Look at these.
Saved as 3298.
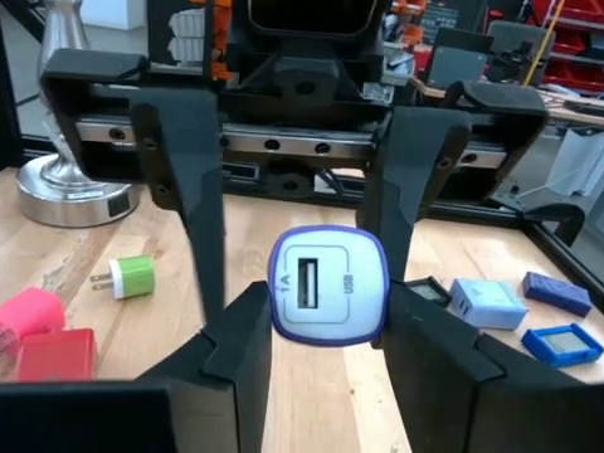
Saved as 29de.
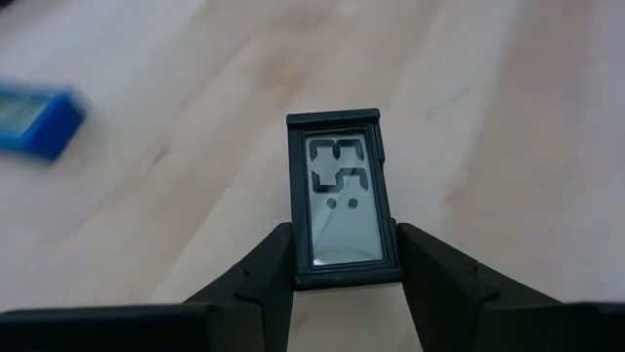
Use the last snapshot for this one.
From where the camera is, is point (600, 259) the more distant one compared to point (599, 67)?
no
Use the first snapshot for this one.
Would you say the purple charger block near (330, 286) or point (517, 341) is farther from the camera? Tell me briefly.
Point (517, 341), by depth.
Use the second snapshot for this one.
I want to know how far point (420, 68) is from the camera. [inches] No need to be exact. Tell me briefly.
Close to 7 inches.
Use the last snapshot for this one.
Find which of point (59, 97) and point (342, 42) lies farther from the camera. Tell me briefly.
Farther: point (342, 42)
